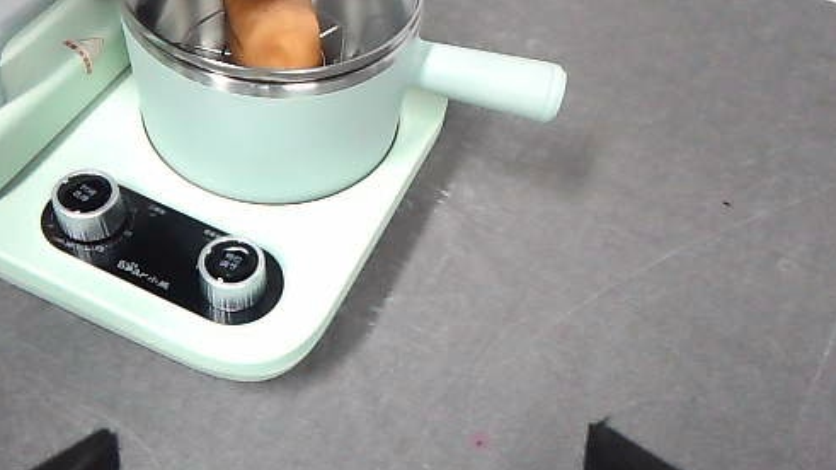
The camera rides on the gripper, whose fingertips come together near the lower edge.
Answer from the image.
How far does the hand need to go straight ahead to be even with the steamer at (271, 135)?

27.3 cm

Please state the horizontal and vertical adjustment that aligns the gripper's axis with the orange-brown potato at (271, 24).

4.1 cm to the left, 4.6 cm up

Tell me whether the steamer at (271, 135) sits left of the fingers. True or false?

True

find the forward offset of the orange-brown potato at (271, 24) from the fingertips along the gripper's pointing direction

30.7 cm

